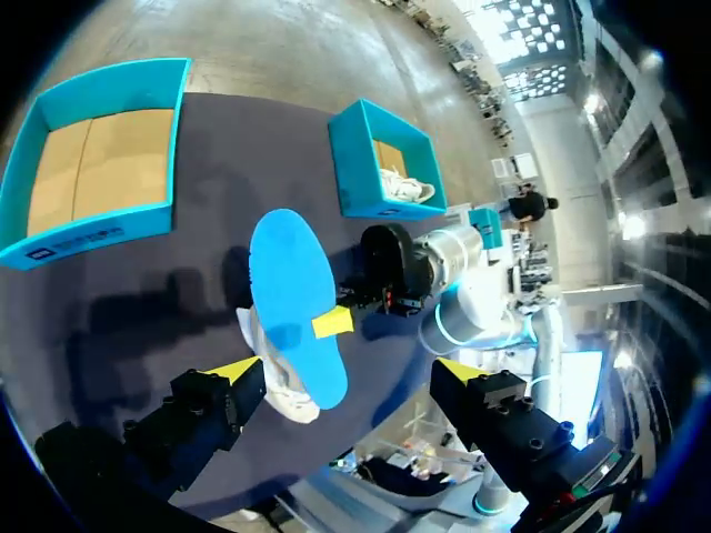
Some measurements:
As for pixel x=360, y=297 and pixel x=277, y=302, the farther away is pixel x=360, y=297.
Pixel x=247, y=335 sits 39 cm from the camera.
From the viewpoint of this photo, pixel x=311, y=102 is 150 cm away.
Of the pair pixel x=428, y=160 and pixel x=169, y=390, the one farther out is pixel x=428, y=160.
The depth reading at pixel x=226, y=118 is 38 cm.
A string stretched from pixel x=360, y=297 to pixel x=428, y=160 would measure 70 cm.
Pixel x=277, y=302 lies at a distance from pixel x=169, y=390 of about 32 cm.
